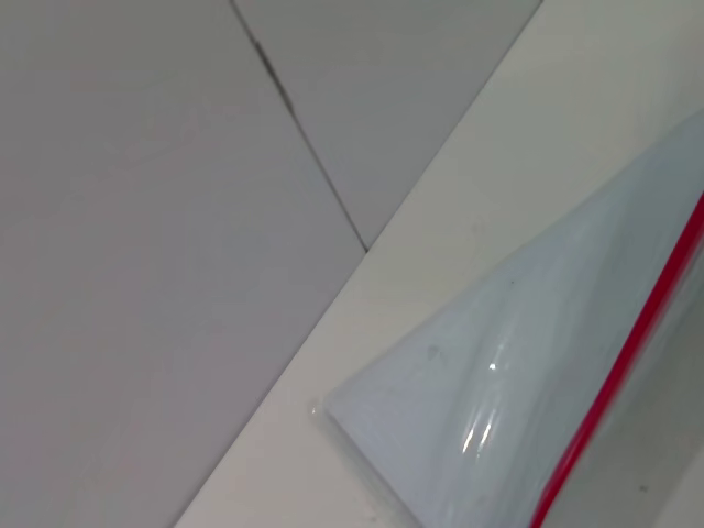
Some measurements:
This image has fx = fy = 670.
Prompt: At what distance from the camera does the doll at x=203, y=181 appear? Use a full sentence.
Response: I can't spot any doll.

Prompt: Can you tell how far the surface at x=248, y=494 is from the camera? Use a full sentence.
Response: As far as I can tell, the surface at x=248, y=494 is 41.0 cm from the camera.

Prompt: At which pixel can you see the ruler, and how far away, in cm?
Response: I can't see the ruler here.

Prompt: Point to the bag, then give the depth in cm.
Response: x=517, y=385, 39.2 cm

